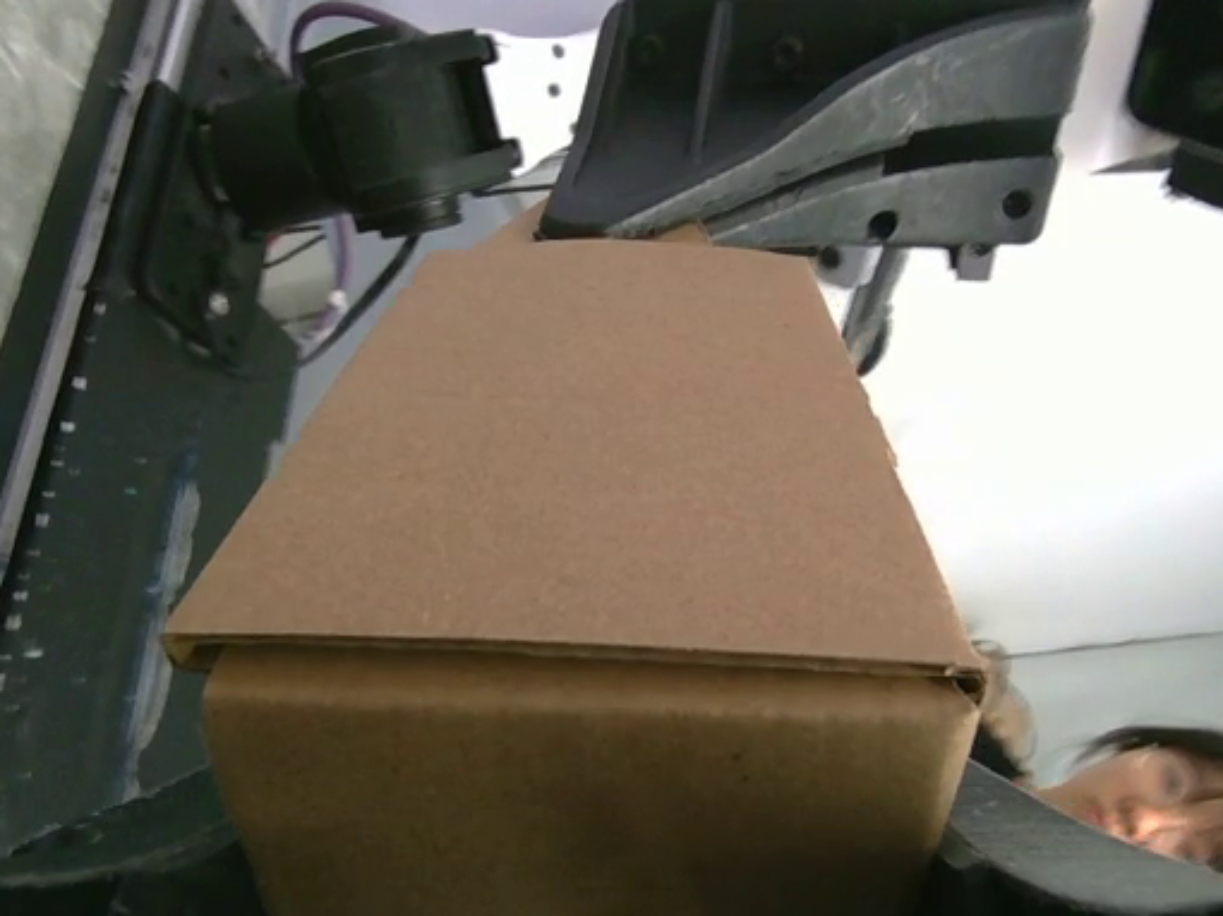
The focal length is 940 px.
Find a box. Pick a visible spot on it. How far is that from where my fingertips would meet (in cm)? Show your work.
Where the fingertips would meet: at (623, 674), depth: about 14.9 cm
Box: at (576, 634), depth: about 6.9 cm
Forward = object depth - fingertip depth = 6.9 - 14.9 = -8.0 cm
Right of the fingertips: about 0.0 cm
Down from the fingertips: about -1.2 cm
Distance = sqrt(forward^2 + right^2 + down^2) = sqrt((-8.0)^2 + 0.0^2 + (-1.2)^2) = 8.1 cm
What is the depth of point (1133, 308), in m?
1.213
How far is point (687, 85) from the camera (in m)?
0.203
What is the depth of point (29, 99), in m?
0.374
